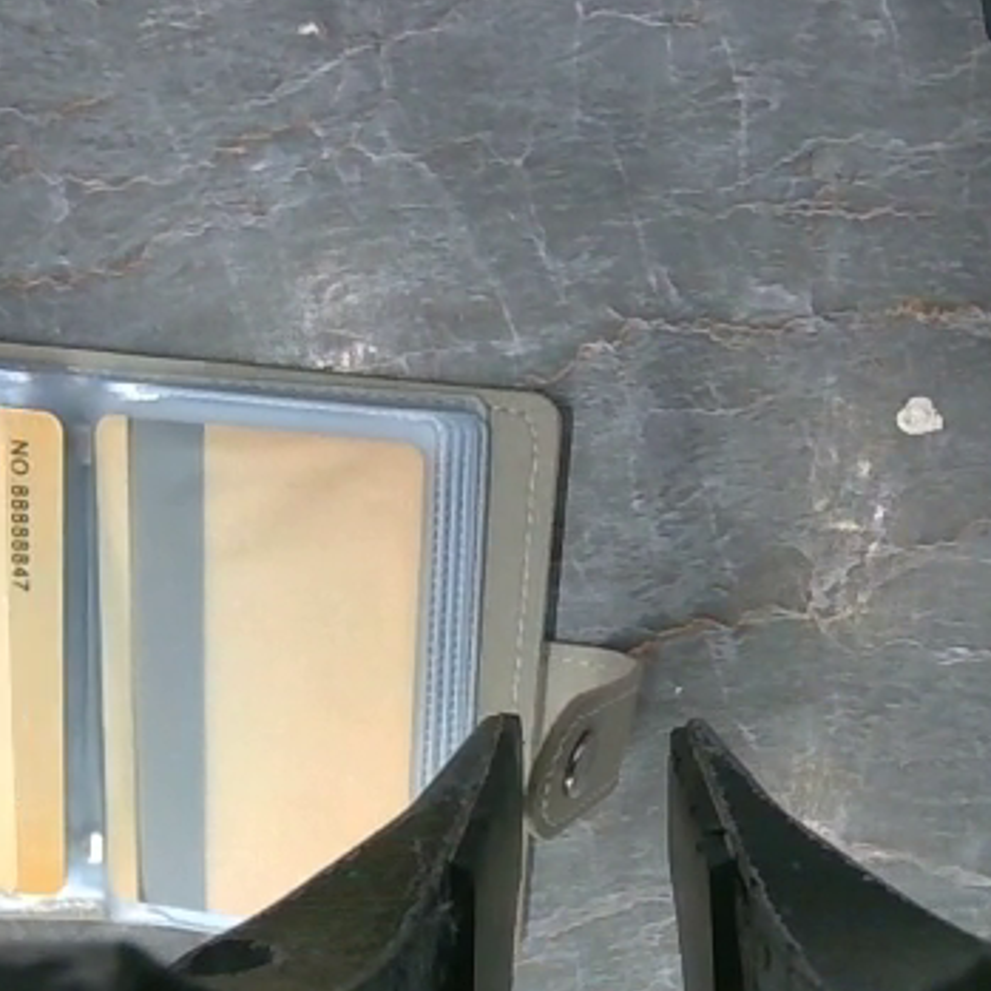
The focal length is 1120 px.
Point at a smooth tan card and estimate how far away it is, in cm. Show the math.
Location: (262, 549)
Edges: (105, 663), (414, 679)
Apparent span = √((414 − 105)² + (679 − 663)²) = 309 px
Actual span ≈ 5.4 cm
Distance = focal length × actual span ÷ apparent span = 1120 × 5.4 ÷ 309 = 19.6 cm
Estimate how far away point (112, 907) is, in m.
0.20
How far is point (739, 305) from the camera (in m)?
0.18
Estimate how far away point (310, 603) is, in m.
0.19
